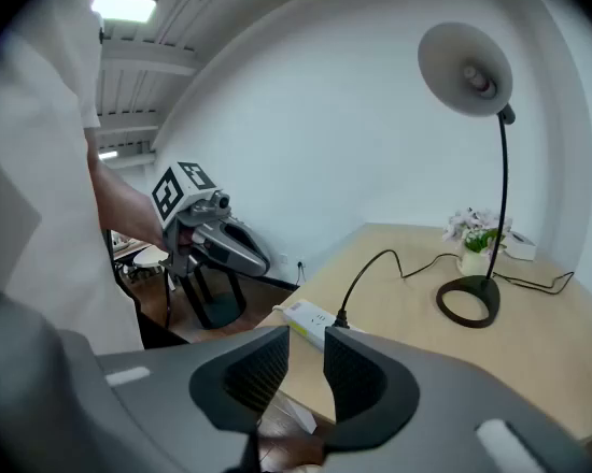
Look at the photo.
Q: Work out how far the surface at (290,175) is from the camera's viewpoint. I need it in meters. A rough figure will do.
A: 1.21 meters from the camera.
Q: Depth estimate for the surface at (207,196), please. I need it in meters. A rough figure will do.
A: It's about 0.21 meters away.
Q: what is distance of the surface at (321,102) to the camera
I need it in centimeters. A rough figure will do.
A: Roughly 91 centimeters from the viewpoint.
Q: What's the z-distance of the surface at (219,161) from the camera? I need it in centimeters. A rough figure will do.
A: Depth: 163 centimeters.
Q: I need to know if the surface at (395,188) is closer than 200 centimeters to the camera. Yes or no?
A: Yes
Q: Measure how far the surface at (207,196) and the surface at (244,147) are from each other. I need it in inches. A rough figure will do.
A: It's about 56 inches.
